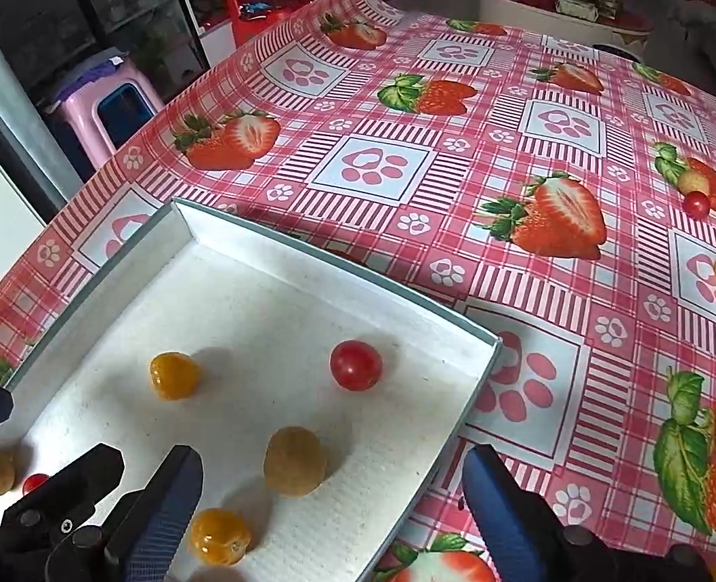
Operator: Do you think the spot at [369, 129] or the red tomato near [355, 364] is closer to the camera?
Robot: the red tomato near [355, 364]
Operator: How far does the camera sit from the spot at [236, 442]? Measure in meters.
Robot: 0.173m
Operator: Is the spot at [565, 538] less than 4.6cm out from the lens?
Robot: no
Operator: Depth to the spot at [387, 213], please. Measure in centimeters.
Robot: 25.5cm
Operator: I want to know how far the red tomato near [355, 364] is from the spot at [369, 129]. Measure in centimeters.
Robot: 21.7cm
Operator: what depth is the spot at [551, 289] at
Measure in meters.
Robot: 0.209m
